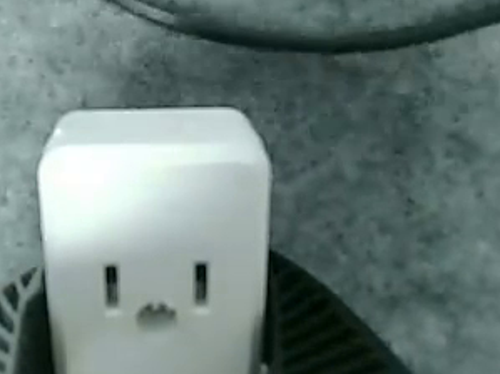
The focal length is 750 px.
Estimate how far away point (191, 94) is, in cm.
14.0
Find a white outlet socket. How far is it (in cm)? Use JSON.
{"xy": [154, 202], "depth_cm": 10.3}
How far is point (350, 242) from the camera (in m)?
0.141
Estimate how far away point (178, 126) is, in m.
0.110
